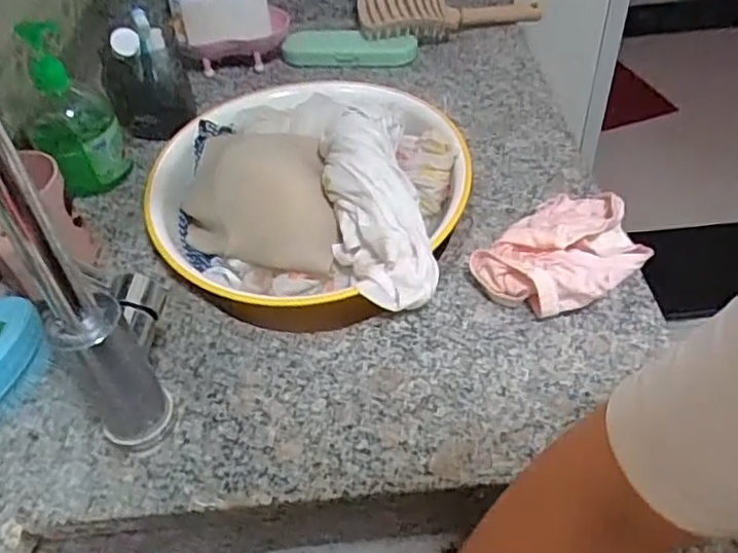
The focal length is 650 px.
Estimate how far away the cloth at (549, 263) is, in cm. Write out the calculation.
Opposite edges: (487, 295), (624, 202)
Actual size ≈ 13.9 cm
Size in pixels = √((624 − 487)² + (295 − 202)²) = 166 px
Distance = focal length × actual size ÷ size in pixels = 650 × 13.9 ÷ 166 = 54.4 cm
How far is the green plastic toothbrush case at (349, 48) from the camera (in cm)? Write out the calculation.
Opposite edges: (281, 48), (418, 48)
Actual size ≈ 17.1 cm
Size in pixels = 418 − 281 = 137 px
Distance = focal length × actual size ÷ size in pixels = 650 × 17.1 ÷ 137 = 81.1 cm
